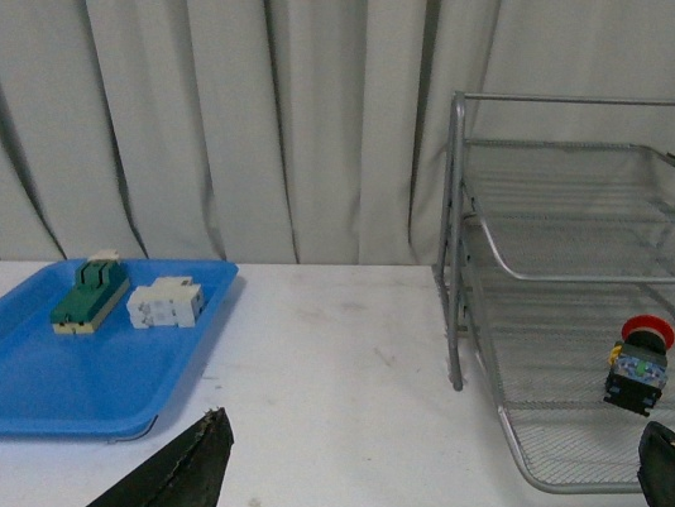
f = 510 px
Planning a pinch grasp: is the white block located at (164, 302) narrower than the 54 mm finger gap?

No

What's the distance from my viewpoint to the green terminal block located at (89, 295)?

595 mm

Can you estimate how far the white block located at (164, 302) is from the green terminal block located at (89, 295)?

106 mm

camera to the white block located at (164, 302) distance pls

569 mm

